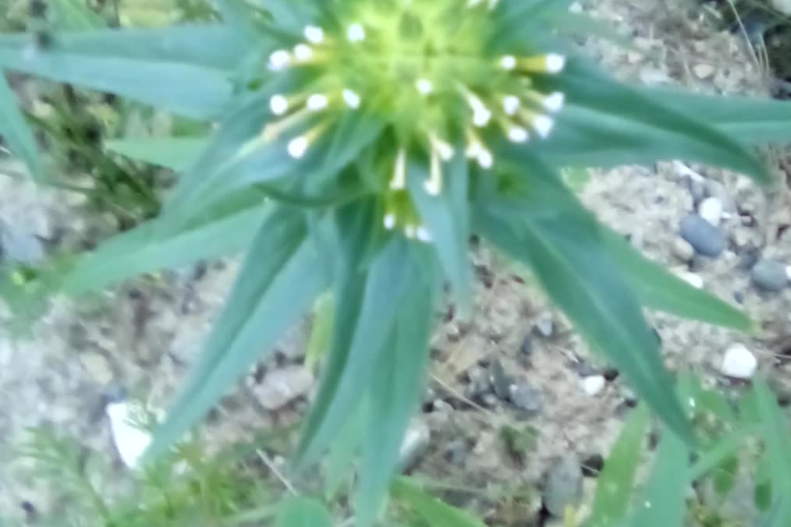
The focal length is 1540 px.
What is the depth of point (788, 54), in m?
0.584
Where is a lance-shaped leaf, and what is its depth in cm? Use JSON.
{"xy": [248, 320], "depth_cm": 35.9}
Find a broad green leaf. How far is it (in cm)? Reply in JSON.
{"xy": [395, 398], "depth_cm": 36.6}
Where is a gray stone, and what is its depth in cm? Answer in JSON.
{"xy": [282, 387], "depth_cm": 50.2}
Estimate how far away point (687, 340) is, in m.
0.527
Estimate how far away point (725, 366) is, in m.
0.528
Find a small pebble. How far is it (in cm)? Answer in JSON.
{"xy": [563, 486], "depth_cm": 50.8}
